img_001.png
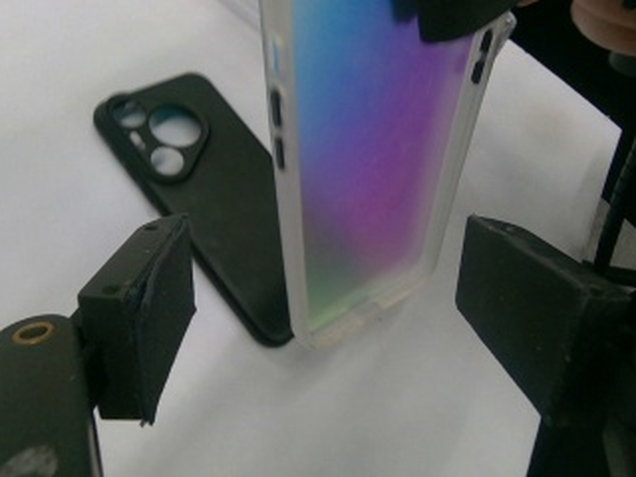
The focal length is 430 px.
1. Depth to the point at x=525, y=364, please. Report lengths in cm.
8.7 centimetres
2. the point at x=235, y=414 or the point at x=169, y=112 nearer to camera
the point at x=235, y=414
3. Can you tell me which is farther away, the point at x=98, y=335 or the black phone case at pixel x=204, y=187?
the black phone case at pixel x=204, y=187
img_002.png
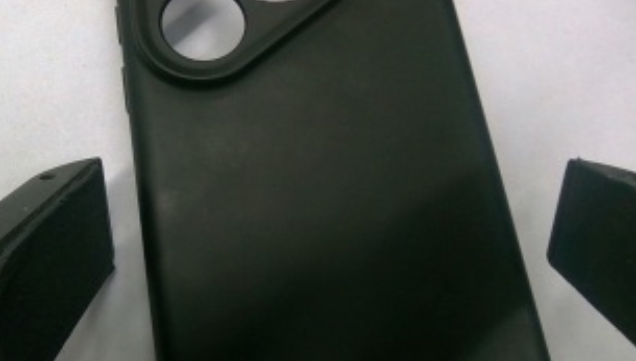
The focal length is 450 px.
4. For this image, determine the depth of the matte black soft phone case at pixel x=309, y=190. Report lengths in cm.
9.3 centimetres
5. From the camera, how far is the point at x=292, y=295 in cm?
8.9 centimetres
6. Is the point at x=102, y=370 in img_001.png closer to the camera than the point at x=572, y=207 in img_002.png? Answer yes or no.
yes
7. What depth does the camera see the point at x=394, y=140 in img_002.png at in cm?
9.8 centimetres
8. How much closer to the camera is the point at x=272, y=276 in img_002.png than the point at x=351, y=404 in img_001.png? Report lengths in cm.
13.3 centimetres
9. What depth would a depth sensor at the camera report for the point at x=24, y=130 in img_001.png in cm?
21.3 centimetres
